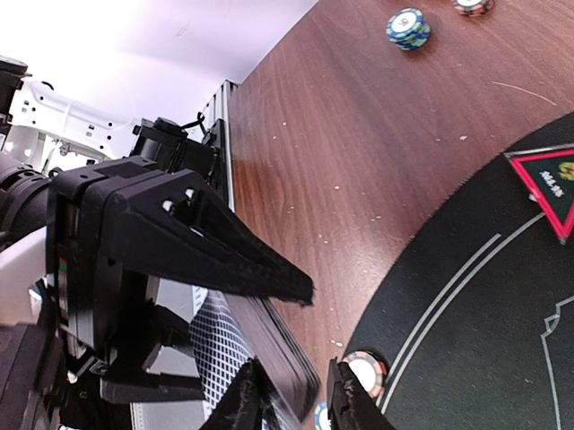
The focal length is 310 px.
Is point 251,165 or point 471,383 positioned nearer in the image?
point 471,383

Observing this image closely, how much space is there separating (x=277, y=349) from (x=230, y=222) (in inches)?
2.30

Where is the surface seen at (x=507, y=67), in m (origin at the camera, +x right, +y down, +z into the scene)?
(0.168, -0.113, 0.177)

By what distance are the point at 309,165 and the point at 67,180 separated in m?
0.262

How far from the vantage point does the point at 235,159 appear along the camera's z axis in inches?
18.06

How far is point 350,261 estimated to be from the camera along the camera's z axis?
252 mm

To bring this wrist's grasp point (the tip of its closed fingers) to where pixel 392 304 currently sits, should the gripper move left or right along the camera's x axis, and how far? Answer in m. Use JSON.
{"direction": "right", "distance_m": 0.073}

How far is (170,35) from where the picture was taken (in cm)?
48.3

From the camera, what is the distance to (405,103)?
9.75 inches

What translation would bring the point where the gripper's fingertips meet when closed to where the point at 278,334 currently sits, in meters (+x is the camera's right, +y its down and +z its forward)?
(-0.006, -0.014, 0.003)

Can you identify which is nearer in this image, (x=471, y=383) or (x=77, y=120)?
(x=471, y=383)

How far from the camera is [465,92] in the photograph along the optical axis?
0.669ft

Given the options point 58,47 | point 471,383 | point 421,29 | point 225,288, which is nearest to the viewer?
point 225,288

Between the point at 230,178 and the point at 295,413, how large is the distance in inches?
15.65

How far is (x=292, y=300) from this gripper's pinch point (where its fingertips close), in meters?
0.029

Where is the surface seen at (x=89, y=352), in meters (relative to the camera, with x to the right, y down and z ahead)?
(-0.101, 0.070, 0.117)

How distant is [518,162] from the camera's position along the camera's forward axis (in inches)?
6.25

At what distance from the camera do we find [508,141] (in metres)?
0.172

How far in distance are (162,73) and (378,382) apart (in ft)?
2.108

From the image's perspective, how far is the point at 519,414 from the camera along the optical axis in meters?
0.118

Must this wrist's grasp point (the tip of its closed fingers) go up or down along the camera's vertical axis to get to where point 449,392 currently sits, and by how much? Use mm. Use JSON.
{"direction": "down", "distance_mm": 63}

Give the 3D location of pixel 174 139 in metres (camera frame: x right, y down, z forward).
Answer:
(-0.174, -0.109, 0.422)

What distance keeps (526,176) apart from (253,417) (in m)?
0.198

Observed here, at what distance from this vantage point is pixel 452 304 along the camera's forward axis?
176 mm

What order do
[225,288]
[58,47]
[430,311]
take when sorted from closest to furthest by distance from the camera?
1. [225,288]
2. [430,311]
3. [58,47]

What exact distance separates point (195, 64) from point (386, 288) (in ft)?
1.825

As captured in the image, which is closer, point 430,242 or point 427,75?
point 430,242
